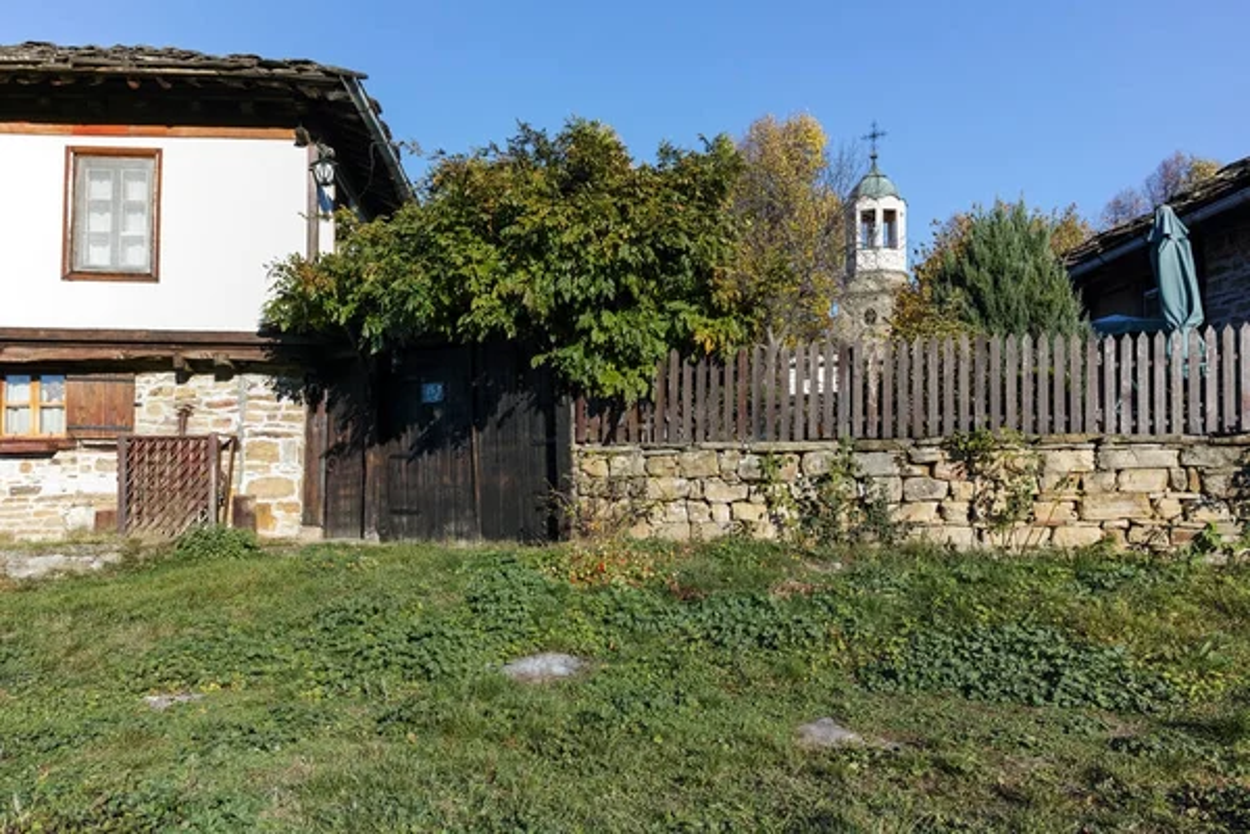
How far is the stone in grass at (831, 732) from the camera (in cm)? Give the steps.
Edges: (798, 737), (862, 737)
True size ≈ 32.3 cm
Size in the image = 862 - 798 = 64 px
Focal length ≈ 910 px
Depth = focal length · true size / size in the image = 910 · 32.3 / 64 = 459.3 cm
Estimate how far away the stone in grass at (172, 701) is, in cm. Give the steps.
Edges: (142, 699), (203, 696)
True size ≈ 36.6 cm
Size in the image = √((203 - 142)² + (699 - 696)²) = 61 px
Depth = focal length · true size / size in the image = 910 · 36.6 / 61 = 546.0 cm
